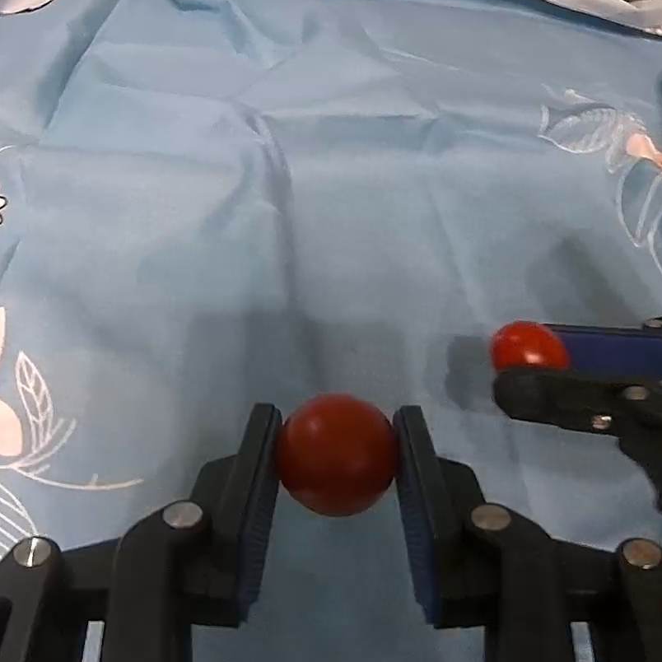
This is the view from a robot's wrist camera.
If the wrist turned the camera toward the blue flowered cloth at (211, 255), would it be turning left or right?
Left
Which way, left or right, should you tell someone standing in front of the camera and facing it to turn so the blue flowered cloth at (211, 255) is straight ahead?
Right
